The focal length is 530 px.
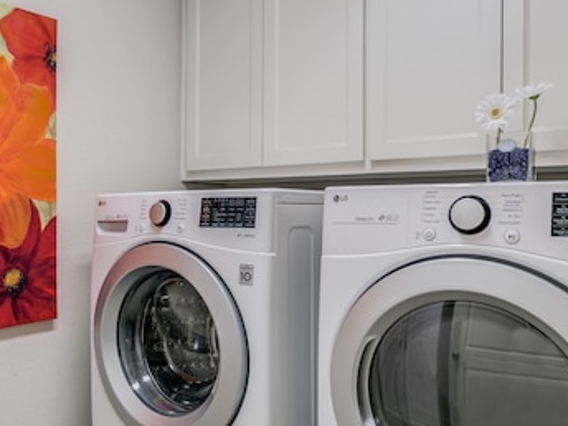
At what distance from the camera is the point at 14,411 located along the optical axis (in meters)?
1.53

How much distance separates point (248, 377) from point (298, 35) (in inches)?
44.9

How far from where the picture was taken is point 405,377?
122 cm

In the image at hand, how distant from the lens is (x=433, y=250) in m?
1.11

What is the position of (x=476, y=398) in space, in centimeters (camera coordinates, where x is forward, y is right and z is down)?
(116, 40, 39)

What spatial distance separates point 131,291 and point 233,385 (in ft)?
1.51

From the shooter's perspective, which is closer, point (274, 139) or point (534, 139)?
point (534, 139)

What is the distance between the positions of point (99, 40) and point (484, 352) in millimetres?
1522

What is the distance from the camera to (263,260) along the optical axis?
126cm

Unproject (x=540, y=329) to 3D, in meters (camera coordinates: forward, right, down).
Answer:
(1.04, 0.47, 0.22)

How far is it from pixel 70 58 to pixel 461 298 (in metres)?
1.39

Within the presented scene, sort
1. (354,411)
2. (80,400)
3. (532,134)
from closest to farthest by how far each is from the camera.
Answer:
(354,411), (532,134), (80,400)

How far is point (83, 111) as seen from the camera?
174 cm

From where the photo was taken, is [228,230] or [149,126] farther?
[149,126]

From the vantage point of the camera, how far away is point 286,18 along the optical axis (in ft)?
6.03

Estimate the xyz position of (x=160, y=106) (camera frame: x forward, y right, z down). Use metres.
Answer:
(2.04, -0.49, -0.41)

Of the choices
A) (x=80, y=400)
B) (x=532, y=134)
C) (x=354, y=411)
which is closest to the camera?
(x=354, y=411)

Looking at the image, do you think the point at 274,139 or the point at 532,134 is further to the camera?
the point at 274,139

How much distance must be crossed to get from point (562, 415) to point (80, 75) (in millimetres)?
1616

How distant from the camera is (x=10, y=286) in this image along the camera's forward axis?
1.50m

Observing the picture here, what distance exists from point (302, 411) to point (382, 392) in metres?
0.24

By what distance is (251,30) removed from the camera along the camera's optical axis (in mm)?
1918

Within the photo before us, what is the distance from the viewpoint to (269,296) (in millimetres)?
1255
